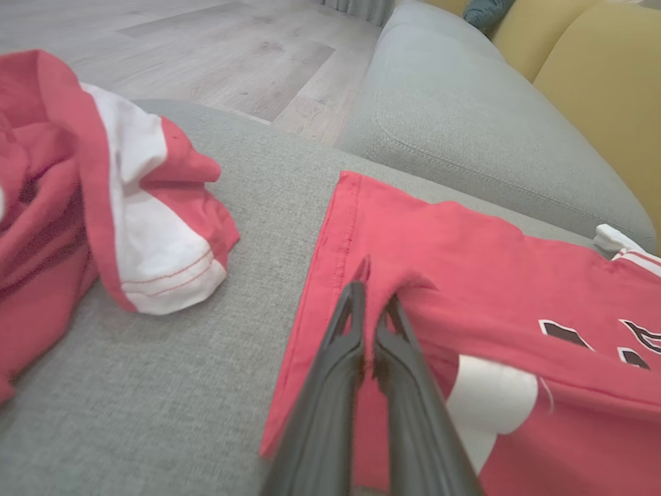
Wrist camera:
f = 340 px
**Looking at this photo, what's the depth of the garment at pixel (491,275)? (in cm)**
Its depth is about 22.0 cm.

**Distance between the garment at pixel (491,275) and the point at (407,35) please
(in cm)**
About 106.2 cm apart.

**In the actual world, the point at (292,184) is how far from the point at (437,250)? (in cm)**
I get 11.6 cm.

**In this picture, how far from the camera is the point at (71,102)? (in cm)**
The depth is 15.9 cm.

